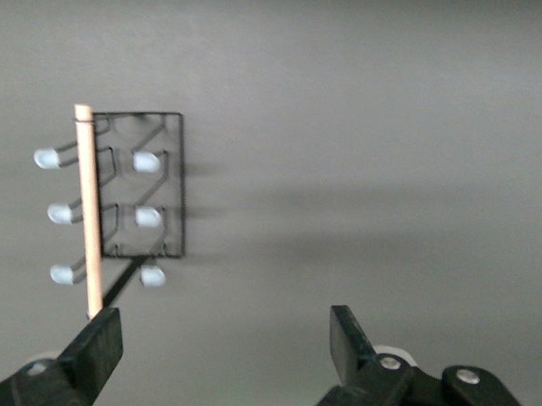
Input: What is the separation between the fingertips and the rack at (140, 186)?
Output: approx. 0.421 metres
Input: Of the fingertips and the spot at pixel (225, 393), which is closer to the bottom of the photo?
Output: the spot at pixel (225, 393)
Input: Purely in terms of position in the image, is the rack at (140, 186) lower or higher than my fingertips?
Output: higher
